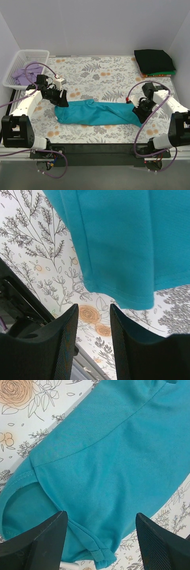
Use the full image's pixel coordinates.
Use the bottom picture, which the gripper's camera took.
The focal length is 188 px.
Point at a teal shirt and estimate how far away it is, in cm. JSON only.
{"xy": [114, 453], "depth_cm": 22.0}
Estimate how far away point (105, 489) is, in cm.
21.9
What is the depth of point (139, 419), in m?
0.21
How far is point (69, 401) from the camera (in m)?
0.21
